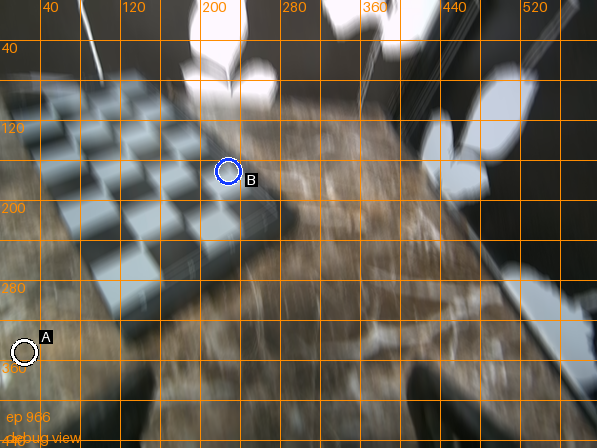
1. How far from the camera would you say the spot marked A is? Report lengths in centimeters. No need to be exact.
13
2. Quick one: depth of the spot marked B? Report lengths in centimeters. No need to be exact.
22
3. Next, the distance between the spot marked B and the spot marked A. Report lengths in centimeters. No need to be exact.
18
